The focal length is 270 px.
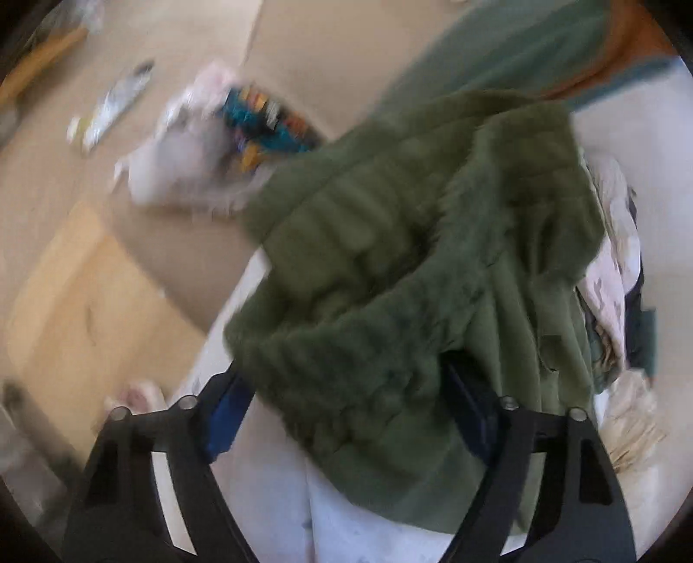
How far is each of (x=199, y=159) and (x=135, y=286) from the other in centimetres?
24.8

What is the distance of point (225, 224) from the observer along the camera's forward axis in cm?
50.8

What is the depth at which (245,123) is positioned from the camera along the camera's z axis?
37.1 cm

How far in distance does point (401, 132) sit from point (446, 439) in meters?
0.115

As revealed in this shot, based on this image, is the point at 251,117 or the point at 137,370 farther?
the point at 251,117

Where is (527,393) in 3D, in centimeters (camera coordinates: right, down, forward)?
(7.7, 5.0, 8.8)

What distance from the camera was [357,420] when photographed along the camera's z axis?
81 mm

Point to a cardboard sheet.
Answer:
[78,303]

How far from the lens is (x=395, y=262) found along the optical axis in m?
0.081

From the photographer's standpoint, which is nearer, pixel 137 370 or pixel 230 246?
pixel 137 370

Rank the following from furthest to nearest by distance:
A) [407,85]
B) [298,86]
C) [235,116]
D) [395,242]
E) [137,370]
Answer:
[298,86] → [235,116] → [137,370] → [407,85] → [395,242]

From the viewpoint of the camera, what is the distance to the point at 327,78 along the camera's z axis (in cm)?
37.3

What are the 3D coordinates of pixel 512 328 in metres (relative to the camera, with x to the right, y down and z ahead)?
(0.064, 0.020, 0.089)

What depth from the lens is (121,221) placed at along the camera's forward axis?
1.305ft

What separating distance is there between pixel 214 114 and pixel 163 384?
18.64 inches

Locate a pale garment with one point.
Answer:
(181,151)

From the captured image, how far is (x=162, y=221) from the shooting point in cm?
44.3

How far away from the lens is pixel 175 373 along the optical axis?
325mm

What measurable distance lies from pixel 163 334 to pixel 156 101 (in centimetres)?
59.1
